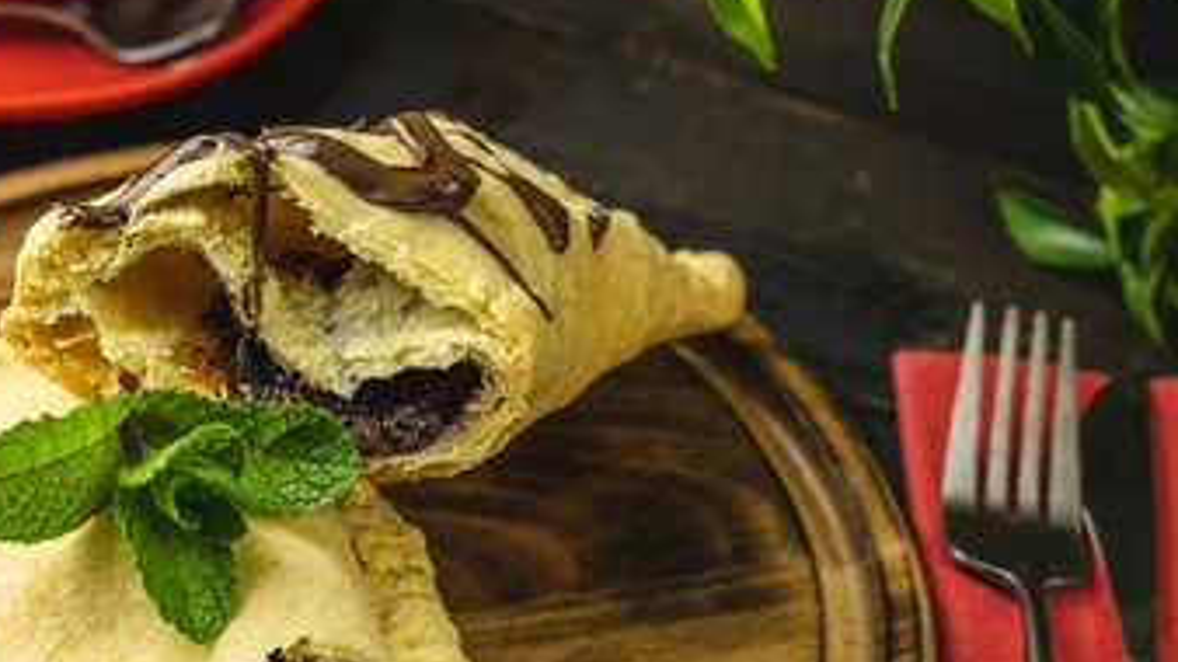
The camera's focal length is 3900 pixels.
The baked calzone pastry at (360, 287) — real length, in mm?

123 mm.

How much distance separates the camera from the mint sprig, in mm?

628 mm.

